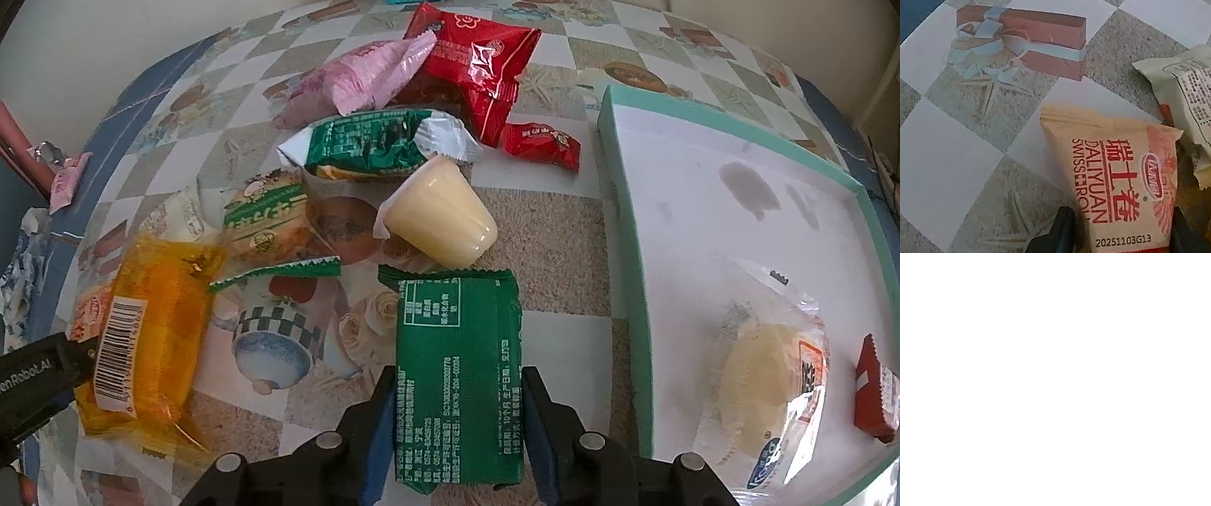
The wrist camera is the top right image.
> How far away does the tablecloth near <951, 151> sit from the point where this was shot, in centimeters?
14.2
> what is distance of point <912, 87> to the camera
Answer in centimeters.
15.6
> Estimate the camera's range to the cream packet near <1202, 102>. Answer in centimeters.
13.0
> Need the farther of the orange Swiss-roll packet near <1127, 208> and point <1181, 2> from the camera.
point <1181, 2>
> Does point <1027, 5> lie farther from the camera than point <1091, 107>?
Yes
